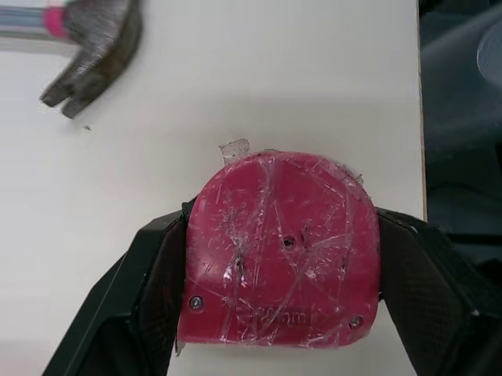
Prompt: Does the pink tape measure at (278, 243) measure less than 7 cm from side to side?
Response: yes

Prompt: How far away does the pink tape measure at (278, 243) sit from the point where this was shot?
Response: 85 mm

